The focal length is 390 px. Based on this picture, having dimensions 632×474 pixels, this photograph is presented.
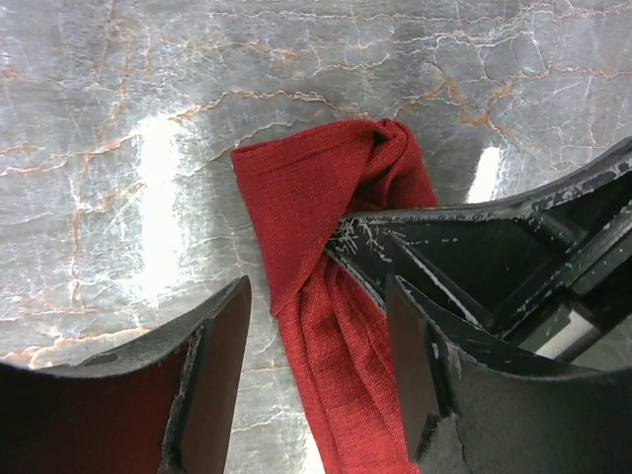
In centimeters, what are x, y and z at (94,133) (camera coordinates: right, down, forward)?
(-9.3, -4.3, 15.7)

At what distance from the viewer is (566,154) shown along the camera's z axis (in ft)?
0.665

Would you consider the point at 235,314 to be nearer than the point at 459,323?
No

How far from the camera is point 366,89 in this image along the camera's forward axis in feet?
0.567

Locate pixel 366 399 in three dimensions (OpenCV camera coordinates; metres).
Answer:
(0.022, 0.079, 0.189)

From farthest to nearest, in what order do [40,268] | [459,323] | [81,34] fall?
[40,268] > [81,34] > [459,323]

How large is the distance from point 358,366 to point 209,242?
9.1cm

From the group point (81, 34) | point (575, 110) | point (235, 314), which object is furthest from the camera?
point (575, 110)

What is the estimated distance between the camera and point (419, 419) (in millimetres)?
100

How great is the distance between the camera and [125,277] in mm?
177

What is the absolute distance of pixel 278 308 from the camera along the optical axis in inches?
7.19

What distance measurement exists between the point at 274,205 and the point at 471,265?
0.261ft

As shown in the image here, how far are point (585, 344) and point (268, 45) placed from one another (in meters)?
0.155

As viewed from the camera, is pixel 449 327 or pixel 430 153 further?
pixel 430 153

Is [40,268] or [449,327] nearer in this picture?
[449,327]

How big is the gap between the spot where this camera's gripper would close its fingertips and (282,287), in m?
0.029

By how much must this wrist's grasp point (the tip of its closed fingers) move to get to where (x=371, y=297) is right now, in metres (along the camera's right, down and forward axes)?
(0.022, 0.006, 0.009)

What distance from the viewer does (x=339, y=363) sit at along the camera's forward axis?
0.187 meters

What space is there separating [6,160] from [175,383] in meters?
0.140

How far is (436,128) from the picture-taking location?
0.185m

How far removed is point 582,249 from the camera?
0.112 meters

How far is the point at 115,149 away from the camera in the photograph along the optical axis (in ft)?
0.525

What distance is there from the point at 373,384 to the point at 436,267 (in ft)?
0.233

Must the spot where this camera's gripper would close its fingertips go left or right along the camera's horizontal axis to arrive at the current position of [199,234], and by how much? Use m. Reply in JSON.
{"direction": "left", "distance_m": 0.054}

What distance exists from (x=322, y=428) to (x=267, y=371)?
4.3 cm

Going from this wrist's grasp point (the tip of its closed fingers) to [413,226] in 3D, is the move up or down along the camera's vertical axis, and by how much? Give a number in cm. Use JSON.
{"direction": "up", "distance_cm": 2.3}

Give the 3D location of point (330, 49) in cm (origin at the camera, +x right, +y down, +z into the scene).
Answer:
(0.4, -8.1, 16.5)
